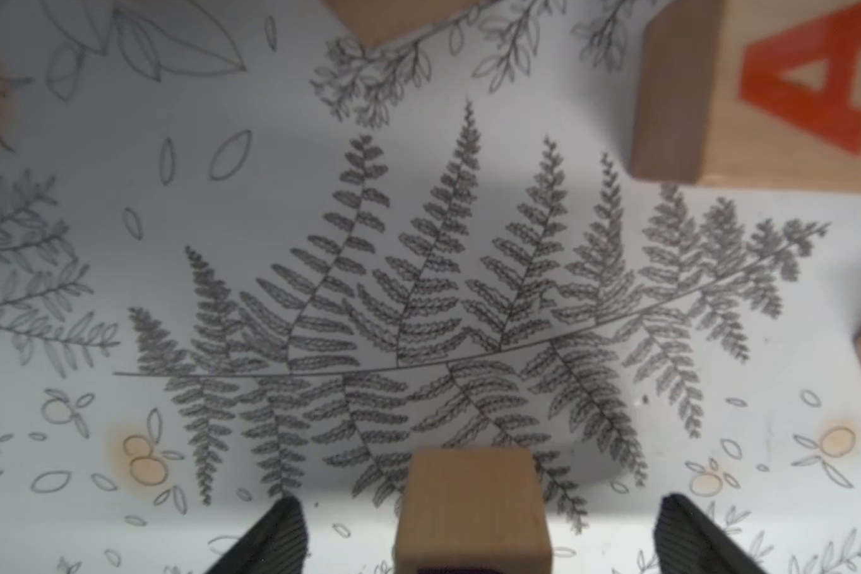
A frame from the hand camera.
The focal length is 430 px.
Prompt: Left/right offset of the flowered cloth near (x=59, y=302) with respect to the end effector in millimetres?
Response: The left/right displacement of the flowered cloth near (x=59, y=302) relative to the tool tip is 94 mm left.

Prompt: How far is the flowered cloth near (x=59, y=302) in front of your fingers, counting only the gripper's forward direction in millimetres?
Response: Along where the gripper points, the separation between its tips and the flowered cloth near (x=59, y=302) is 21 mm.

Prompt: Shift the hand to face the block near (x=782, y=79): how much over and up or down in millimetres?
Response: The planar move that aligns the end effector with the block near (x=782, y=79) is 44 mm right and 84 mm up.

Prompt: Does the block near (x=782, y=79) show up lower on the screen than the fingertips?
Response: No.

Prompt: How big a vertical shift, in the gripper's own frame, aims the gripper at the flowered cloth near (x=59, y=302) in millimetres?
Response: The gripper's vertical error to the flowered cloth near (x=59, y=302), expressed in its own frame, is 39 mm up.

